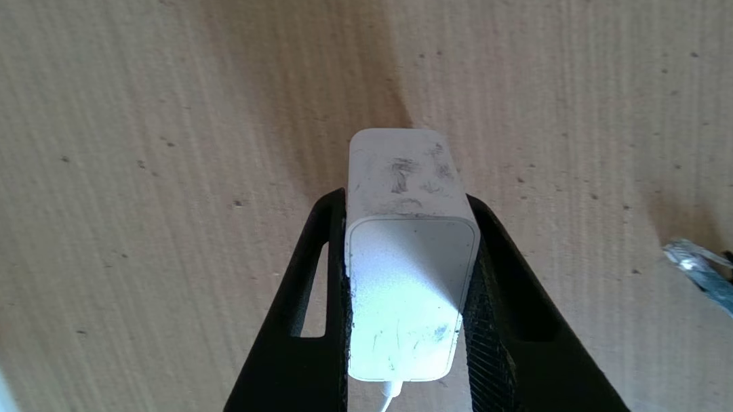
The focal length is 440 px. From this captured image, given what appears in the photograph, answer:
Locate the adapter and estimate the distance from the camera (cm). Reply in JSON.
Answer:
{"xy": [411, 280], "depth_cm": 9.7}

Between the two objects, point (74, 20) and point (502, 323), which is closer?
point (502, 323)

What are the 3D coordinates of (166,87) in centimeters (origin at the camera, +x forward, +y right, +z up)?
(13.2, -6.0, 3.5)

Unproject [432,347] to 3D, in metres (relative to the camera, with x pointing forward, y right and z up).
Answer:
(0.107, 0.016, -0.035)

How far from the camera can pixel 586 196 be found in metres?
0.145

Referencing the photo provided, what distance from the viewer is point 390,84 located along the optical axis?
134 mm

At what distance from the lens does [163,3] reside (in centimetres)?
12.6

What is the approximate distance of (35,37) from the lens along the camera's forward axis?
0.128m

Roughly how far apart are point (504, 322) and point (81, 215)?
0.134m

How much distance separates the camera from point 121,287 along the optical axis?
0.150m

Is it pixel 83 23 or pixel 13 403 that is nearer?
pixel 83 23

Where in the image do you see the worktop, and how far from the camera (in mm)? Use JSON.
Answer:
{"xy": [131, 146], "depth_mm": 137}

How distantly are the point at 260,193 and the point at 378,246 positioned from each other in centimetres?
6.2

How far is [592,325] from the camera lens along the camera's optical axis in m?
0.158

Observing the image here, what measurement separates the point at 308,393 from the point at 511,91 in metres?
0.107

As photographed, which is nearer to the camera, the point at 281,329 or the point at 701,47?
the point at 281,329

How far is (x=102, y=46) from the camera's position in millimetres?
129

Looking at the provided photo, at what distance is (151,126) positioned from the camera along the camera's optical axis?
13.5 centimetres
